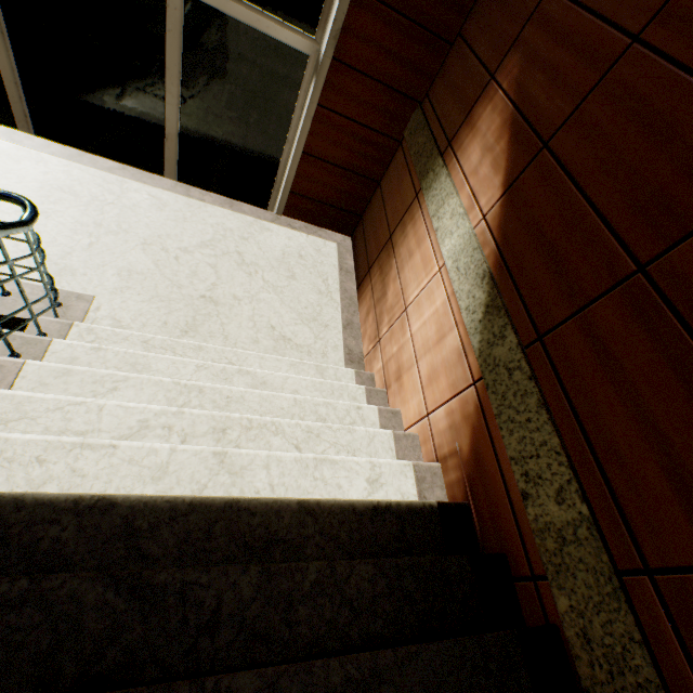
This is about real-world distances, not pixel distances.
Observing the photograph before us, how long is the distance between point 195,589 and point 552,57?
10.4 ft

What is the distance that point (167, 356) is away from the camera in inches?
97.8

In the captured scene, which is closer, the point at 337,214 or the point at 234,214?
the point at 234,214

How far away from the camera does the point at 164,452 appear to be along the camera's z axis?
168cm

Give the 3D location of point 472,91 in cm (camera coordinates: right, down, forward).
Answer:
(99, -200, 272)

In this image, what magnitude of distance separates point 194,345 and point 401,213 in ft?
7.67

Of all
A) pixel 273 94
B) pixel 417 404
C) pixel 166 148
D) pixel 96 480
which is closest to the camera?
pixel 96 480

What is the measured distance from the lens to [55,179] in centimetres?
336

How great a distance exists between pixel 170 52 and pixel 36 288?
2.42 metres

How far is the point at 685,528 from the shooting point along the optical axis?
1.13 meters

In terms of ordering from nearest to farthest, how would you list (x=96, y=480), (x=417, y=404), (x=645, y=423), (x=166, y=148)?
(x=645, y=423), (x=96, y=480), (x=417, y=404), (x=166, y=148)

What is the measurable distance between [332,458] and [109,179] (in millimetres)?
3776

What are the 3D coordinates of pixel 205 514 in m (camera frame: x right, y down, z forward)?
(-0.59, 0.71, 1.45)

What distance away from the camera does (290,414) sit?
2.44m

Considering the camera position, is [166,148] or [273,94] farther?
[166,148]

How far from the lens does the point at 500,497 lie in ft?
5.94

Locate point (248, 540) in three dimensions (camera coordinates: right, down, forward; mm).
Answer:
(-415, 823, 1467)

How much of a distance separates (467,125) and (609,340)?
83.5 inches

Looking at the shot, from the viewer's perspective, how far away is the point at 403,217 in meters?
3.45

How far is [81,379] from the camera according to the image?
2.02m

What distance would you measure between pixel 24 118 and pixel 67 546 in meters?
4.42

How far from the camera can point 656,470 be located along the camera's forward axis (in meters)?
1.23

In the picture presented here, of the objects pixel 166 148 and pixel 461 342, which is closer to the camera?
pixel 461 342
